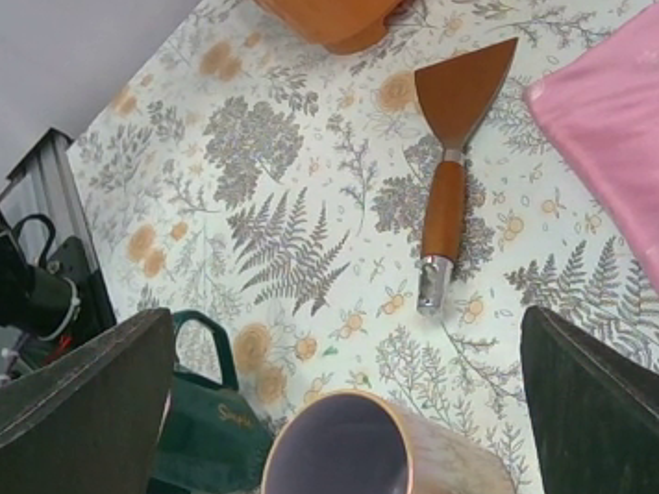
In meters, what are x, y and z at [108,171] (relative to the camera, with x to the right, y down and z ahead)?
(-0.250, -0.086, 0.829)

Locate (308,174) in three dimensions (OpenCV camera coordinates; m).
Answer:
(-0.017, -0.061, 0.614)

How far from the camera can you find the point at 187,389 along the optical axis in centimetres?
45.3

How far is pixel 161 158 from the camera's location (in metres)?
0.768

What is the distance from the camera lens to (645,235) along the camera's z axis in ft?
1.312

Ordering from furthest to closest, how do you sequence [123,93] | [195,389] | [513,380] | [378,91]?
1. [123,93]
2. [378,91]
3. [195,389]
4. [513,380]

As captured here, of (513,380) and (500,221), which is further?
(500,221)

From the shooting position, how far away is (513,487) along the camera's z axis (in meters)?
0.399

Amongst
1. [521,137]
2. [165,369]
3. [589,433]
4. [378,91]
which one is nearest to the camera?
[589,433]

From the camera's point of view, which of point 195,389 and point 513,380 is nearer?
point 513,380

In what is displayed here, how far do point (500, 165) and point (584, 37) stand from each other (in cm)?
10.8

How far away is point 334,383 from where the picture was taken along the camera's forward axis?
0.506m

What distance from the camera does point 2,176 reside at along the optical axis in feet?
3.179

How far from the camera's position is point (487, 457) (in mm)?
397

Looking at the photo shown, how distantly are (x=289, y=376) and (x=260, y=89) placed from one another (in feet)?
1.013

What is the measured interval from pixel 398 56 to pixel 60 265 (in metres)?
0.425

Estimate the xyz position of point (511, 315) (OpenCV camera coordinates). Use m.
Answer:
(0.112, 0.042, 0.445)

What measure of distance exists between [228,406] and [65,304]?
30.5 centimetres

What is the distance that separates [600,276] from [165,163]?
486 mm

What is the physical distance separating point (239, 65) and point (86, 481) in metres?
0.689

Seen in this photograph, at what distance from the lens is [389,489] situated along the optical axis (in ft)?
1.324

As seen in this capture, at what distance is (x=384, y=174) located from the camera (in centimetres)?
56.1

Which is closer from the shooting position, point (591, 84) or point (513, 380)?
point (513, 380)
